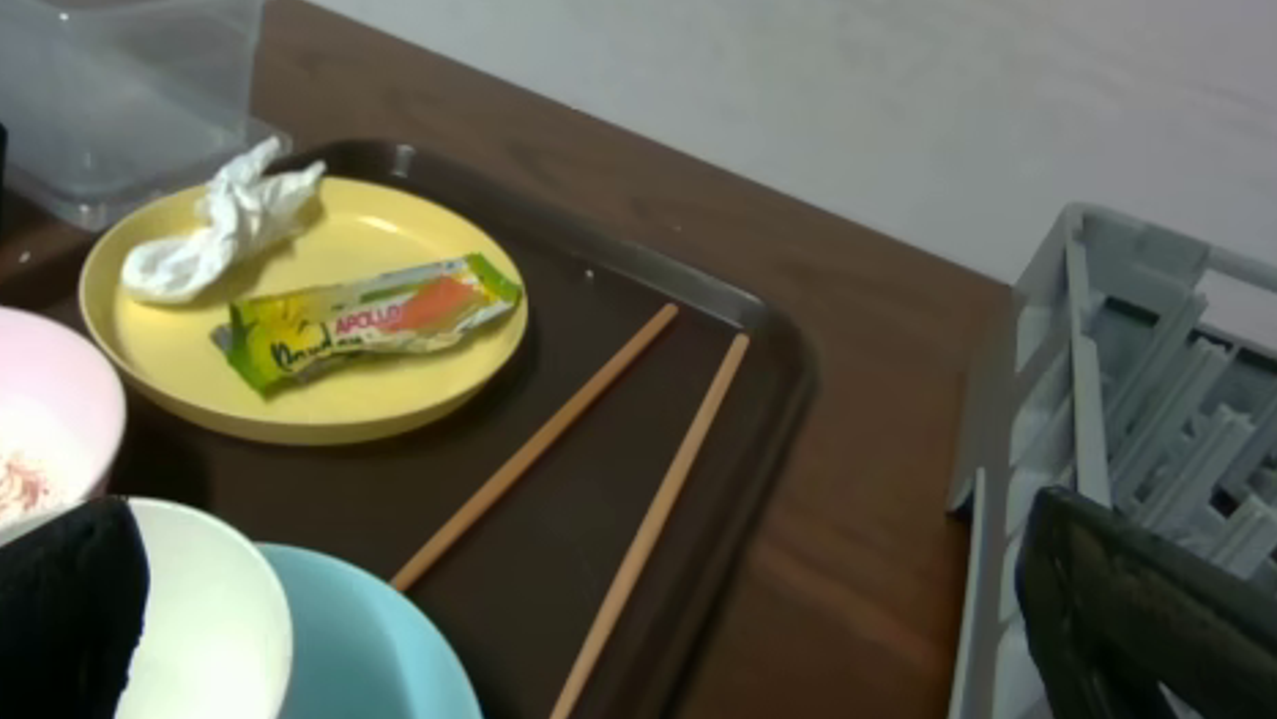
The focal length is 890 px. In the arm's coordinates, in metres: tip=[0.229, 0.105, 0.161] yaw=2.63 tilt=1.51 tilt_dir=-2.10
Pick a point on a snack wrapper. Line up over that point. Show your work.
Snack wrapper: at (403, 310)
Where the gripper would land: below the image
Error right in the image ≈ -0.047 m
Error up in the image ≈ 0.266 m
Image right, in the arm's axes = (cos(yaw), sin(yaw)) = (cos(2.63), sin(2.63)) = (-0.872, 0.490)
Image up, in the arm's axes = (-sin(yaw), cos(yaw)) = (-0.490, -0.872)
Move = error right * image right + error up * image up = -0.047 * (-0.872, 0.490) + 0.266 * (-0.490, -0.872) = (-0.089, -0.255) m
New position = tip + move = (0.229, 0.105) + (-0.089, -0.255) = (0.140, -0.150) m
Length of the move = sqrt((-0.089)^2 + (-0.255)^2) = 0.270 m
Lined up before moving (within 0.02 m)? 0.270 >= 0.02, so no
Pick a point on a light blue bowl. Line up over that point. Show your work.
Light blue bowl: at (381, 679)
Where the gripper would land: below the image
Error right in the image ≈ -0.023 m
Error up in the image ≈ 0.075 m
Image right, in the arm's axes = (cos(yaw), sin(yaw)) = (cos(2.63), sin(2.63)) = (-0.872, 0.490)
Image up, in the arm's axes = (-sin(yaw), cos(yaw)) = (-0.490, -0.872)
Move = error right * image right + error up * image up = -0.023 * (-0.872, 0.490) + 0.075 * (-0.490, -0.872) = (-0.017, -0.077) m
New position = tip + move = (0.229, 0.105) + (-0.017, -0.077) = (0.212, 0.028) m
Length of the move = sqrt((-0.017)^2 + (-0.077)^2) = 0.079 m
Lined up before moving (within 0.02 m)? 0.079 >= 0.02, so no
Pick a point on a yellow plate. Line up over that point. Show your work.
Yellow plate: at (381, 233)
Where the gripper would land: below the image
Error right in the image ≈ -0.069 m
Error up in the image ≈ 0.334 m
Image right, in the arm's axes = (cos(yaw), sin(yaw)) = (cos(2.63), sin(2.63)) = (-0.872, 0.490)
Image up, in the arm's axes = (-sin(yaw), cos(yaw)) = (-0.490, -0.872)
Move = error right * image right + error up * image up = -0.069 * (-0.872, 0.490) + 0.334 * (-0.490, -0.872) = (-0.103, -0.325) m
New position = tip + move = (0.229, 0.105) + (-0.103, -0.325) = (0.126, -0.220) m
Length of the move = sqrt((-0.103)^2 + (-0.325)^2) = 0.341 m
Lined up before moving (within 0.02 m)? 0.341 >= 0.02, so no
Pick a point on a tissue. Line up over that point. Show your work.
Tissue: at (247, 209)
Where the gripper would land: below the image
Error right in the image ≈ -0.123 m
Error up in the image ≈ 0.291 m
Image right, in the arm's axes = (cos(yaw), sin(yaw)) = (cos(2.63), sin(2.63)) = (-0.872, 0.490)
Image up, in the arm's axes = (-sin(yaw), cos(yaw)) = (-0.490, -0.872)
Move = error right * image right + error up * image up = -0.123 * (-0.872, 0.490) + 0.291 * (-0.490, -0.872) = (-0.035, -0.314) m
New position = tip + move = (0.229, 0.105) + (-0.035, -0.314) = (0.194, -0.209) m
Length of the move = sqrt((-0.035)^2 + (-0.314)^2) = 0.316 m
Lined up before moving (within 0.02 m)? 0.316 >= 0.02, so no
